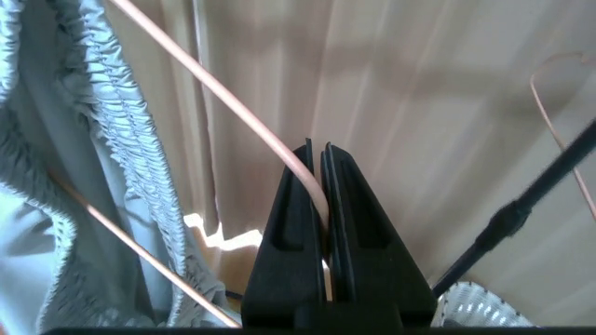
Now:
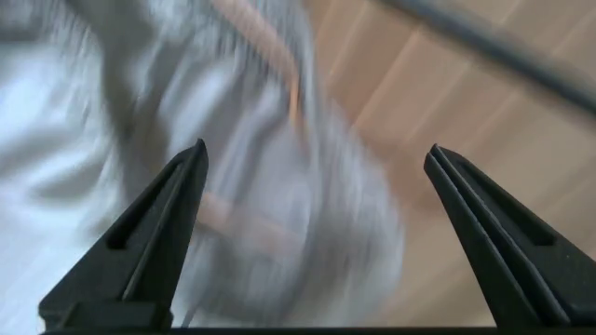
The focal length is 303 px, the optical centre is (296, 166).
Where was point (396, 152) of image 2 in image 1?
[371, 59]
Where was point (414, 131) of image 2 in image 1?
[381, 31]
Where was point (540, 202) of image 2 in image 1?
[529, 55]
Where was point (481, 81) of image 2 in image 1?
out of view
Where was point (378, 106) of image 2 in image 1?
[337, 20]
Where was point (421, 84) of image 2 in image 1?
out of view
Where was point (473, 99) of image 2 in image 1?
out of view
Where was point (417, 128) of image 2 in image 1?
[383, 28]
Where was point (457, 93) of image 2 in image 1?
out of view
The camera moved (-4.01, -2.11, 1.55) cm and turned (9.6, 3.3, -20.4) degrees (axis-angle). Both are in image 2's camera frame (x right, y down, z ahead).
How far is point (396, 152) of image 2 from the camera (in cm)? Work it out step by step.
In image 1: (371, 59)
Lens distortion: small
With the camera's turn undone = (371, 59) rotated by (-9.6, -3.3, 20.4) degrees = (373, 141)
Parallax in x = 373 - 396 = -23 px
Pixels from centre = 373 - 296 = 77 px
Depth = (focal length × move right - pixels from centre × move ahead) / parallax = (303 × (-4.01) - 77 × 1.55) / (-23) = (-1215.03 - 119.35) / (-23) = -1334.38 / (-23) = 58.0 cm
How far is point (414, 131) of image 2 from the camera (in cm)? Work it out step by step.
In image 1: (381, 31)
Lens distortion: small
With the camera's turn undone = (381, 31) rotated by (-9.6, -3.3, 20.4) degrees = (389, 121)
Parallax in x = 389 - 414 = -25 px
Pixels from centre = 389 - 296 = 93 px
Depth = (focal length × move right - pixels from centre × move ahead) / parallax = (303 × (-4.01) - 93 × 1.55) / (-25) = (-1215.03 - 144.15) / (-25) = -1359.18 / (-25) = 54.4 cm
